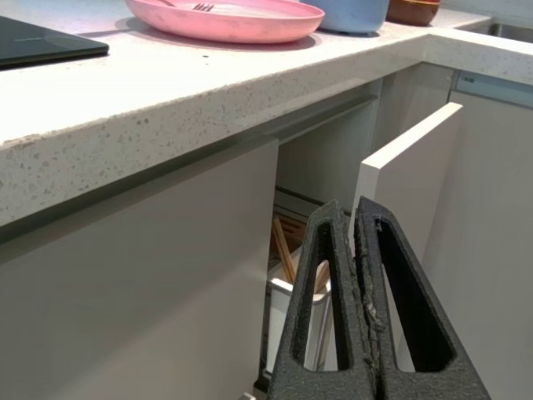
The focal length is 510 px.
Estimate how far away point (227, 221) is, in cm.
46.2
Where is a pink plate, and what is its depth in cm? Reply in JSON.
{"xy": [250, 18], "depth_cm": 45.1}
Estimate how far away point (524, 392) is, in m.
0.893
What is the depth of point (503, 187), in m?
0.758
